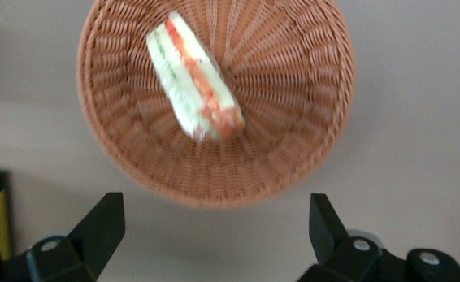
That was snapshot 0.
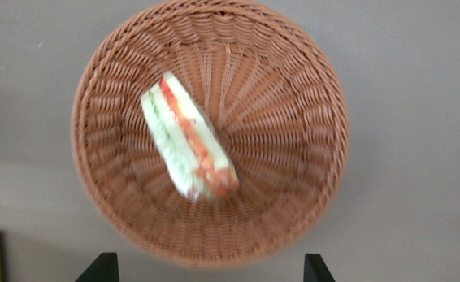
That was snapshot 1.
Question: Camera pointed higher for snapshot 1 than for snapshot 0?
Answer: Yes.

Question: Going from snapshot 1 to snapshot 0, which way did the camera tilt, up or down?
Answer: Down.

